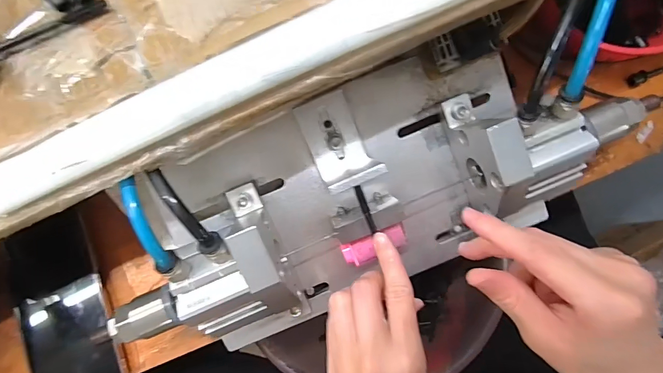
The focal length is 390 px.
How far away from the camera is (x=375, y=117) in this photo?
294mm

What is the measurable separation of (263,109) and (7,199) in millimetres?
142

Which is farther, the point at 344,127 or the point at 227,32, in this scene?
the point at 344,127

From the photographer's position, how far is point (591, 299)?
0.592ft

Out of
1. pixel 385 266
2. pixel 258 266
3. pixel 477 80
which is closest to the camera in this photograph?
pixel 258 266

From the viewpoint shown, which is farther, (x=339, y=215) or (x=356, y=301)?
(x=339, y=215)

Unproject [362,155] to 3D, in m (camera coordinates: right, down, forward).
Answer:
(0.023, -0.023, 0.290)

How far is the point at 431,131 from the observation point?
29.6 centimetres

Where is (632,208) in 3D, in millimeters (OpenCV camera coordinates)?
(939, 70, 1219)

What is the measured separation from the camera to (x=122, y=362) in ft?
1.053

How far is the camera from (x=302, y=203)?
11.68 inches

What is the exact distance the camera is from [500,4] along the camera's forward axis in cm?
21.4

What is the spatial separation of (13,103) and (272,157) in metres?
0.152

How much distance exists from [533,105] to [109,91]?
240 mm

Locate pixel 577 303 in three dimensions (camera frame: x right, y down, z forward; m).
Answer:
(0.116, 0.055, 0.184)

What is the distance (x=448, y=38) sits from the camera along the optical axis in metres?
0.264

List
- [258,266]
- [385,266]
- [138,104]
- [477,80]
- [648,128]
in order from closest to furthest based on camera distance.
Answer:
1. [138,104]
2. [258,266]
3. [385,266]
4. [477,80]
5. [648,128]

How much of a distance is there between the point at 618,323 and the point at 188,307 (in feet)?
0.737

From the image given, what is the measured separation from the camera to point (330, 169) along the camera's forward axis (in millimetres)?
289

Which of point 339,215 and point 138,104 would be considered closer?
point 138,104

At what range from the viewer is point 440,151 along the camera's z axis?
30.0 cm

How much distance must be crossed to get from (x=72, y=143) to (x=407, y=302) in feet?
0.684

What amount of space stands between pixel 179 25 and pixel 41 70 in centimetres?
8.2
